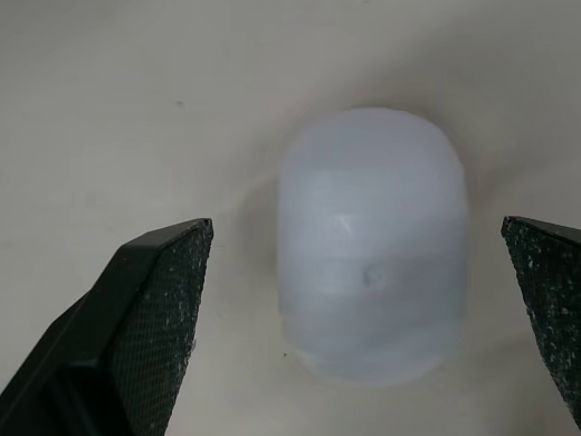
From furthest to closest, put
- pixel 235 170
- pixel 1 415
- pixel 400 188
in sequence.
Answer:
pixel 235 170, pixel 400 188, pixel 1 415

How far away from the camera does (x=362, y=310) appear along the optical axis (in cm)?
8.4

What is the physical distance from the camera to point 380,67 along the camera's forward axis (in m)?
0.104

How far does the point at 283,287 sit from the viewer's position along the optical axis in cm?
9.3

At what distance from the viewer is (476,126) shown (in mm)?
103

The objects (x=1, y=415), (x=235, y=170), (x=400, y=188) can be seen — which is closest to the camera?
(x=1, y=415)

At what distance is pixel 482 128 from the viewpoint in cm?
10.3

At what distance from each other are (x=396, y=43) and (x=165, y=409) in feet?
0.299

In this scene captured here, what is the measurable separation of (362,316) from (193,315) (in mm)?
33

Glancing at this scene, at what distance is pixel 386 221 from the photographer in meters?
0.081

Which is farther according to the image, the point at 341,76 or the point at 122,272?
the point at 341,76

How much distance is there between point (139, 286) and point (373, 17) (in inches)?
3.11

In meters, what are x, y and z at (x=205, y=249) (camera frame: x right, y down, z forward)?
(-0.018, 0.007, 0.094)

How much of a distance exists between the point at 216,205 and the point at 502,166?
2.86 inches

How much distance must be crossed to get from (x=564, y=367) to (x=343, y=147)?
57 mm

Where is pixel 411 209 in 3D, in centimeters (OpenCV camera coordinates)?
(2.3, -0.2, 8.2)

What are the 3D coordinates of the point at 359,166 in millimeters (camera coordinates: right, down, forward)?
(13, -10, 82)

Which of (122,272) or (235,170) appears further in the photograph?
(235,170)

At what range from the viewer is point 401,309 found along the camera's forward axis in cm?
8.5

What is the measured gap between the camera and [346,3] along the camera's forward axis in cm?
10.0

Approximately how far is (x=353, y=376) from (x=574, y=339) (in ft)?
0.134

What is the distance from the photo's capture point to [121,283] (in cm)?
6.8

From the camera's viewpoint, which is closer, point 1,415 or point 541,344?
point 1,415
